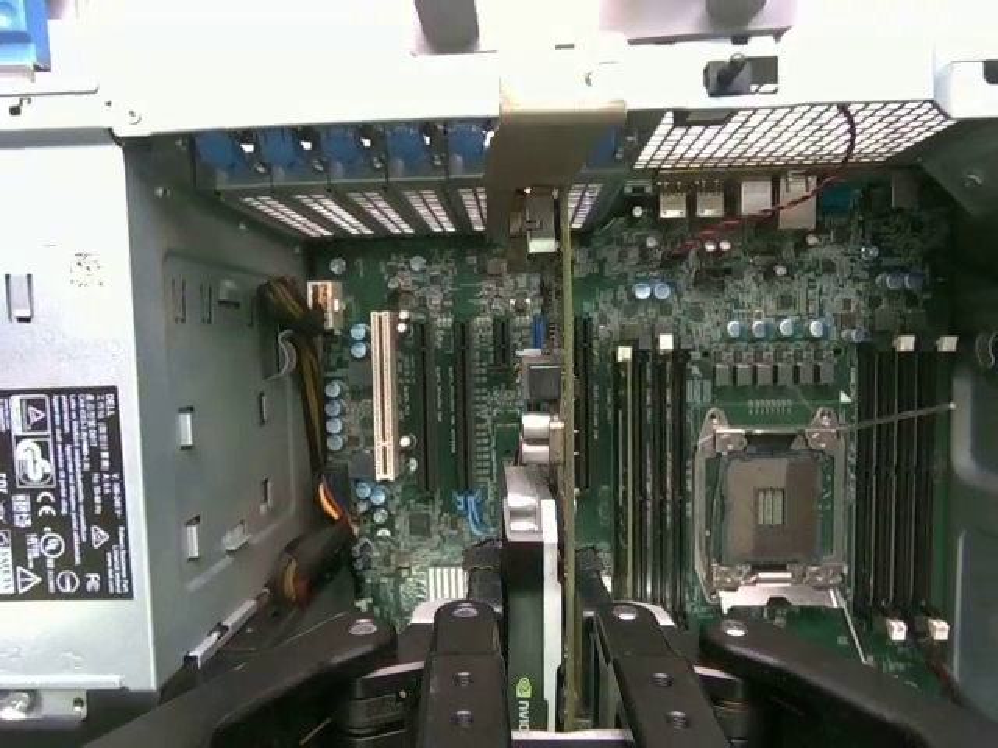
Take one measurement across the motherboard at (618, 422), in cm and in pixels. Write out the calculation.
Physical span ≈ 31.8 cm
Edge pixels: (326, 412), (946, 435)
Span in pixels = √((946 - 326)² + (435 - 412)²) = 620 px
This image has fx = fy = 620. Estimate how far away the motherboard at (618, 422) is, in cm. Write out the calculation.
Distance = focal length × physical span / span in pixels = 620 × 31.8 / 620 = 31.8 cm
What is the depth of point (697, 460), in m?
0.316
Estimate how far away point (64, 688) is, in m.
0.184
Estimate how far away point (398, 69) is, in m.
0.164
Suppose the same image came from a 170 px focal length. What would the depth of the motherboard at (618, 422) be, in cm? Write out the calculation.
Distance = focal length × physical span / span in pixels = 170 × 31.8 / 620 = 8.7 cm
